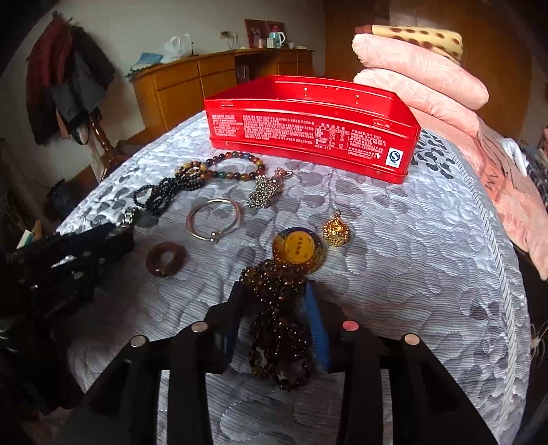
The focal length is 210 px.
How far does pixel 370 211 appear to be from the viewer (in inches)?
6.70

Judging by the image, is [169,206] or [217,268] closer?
[217,268]

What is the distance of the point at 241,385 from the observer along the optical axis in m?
0.09

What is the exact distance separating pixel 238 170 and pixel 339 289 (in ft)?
0.53

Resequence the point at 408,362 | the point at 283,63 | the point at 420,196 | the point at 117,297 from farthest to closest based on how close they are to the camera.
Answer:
the point at 283,63
the point at 420,196
the point at 117,297
the point at 408,362

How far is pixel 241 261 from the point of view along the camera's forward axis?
0.14m

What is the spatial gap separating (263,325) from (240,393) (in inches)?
1.61

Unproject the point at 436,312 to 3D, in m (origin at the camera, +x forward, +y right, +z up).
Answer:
(0.104, 0.111, -0.054)

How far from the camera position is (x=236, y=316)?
0.292 feet

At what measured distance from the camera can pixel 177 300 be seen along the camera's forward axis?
123mm

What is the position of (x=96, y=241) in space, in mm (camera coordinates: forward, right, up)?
(113, -130, -6)

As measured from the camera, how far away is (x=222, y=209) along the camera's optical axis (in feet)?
0.59

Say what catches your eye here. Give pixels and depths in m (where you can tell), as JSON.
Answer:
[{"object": "amber disc pendant", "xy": [300, 252], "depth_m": 0.138}, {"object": "open red tin", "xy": [308, 137], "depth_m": 0.200}, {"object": "brown ring", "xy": [154, 265]}]

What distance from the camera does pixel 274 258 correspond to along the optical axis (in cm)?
13.7

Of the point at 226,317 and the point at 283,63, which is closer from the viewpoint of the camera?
the point at 226,317

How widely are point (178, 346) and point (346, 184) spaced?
7.63 inches

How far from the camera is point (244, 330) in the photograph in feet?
0.36

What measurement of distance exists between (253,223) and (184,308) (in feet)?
0.27
